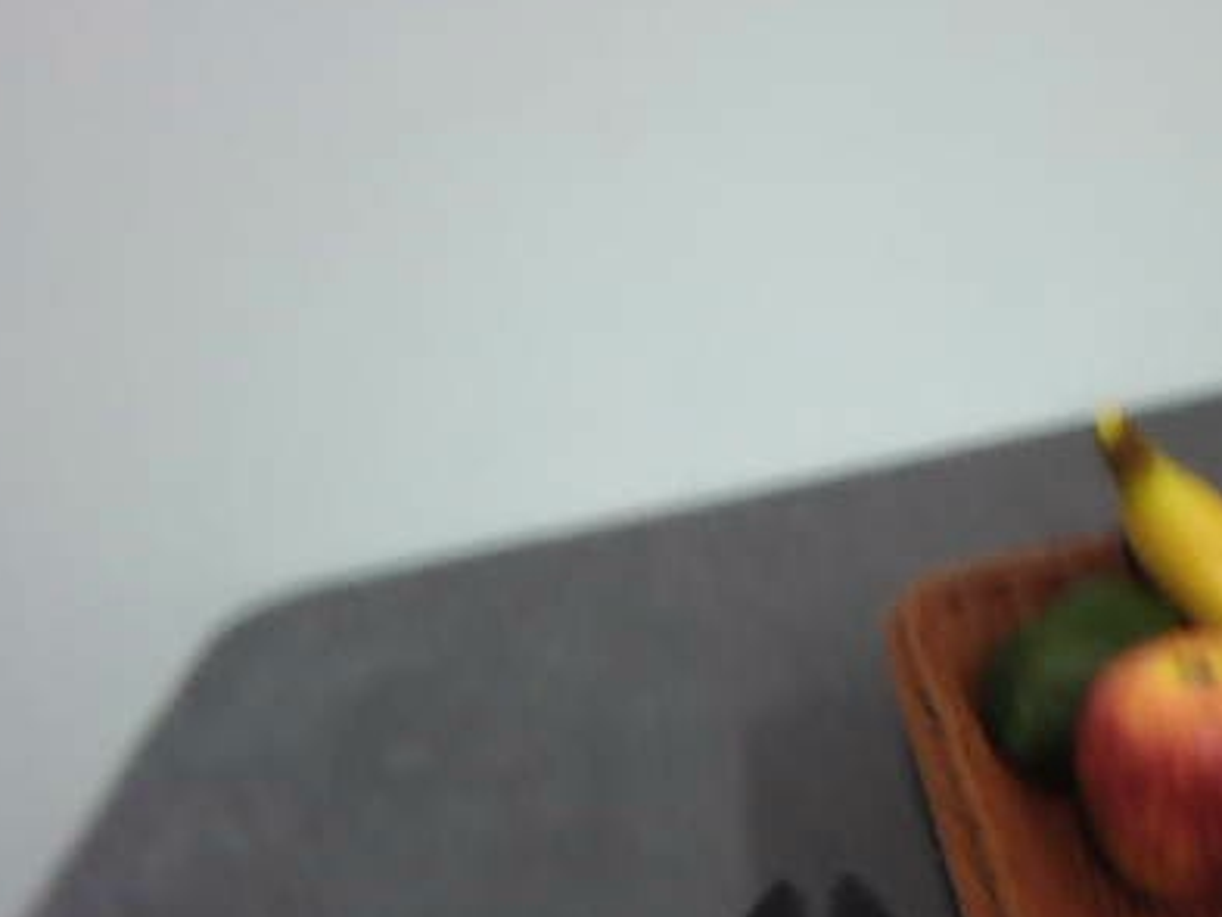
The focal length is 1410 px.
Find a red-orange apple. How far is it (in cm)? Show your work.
Pixel: (1208, 738)
Edges: (1204, 629), (1204, 899)
Size in the image = 899 - 629 = 270 px
True size ≈ 7.4 cm
Depth = focal length · true size / size in the image = 1410 · 7.4 / 270 = 38.6 cm
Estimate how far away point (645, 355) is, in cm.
72.6
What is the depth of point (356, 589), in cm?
75.2
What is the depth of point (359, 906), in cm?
49.1
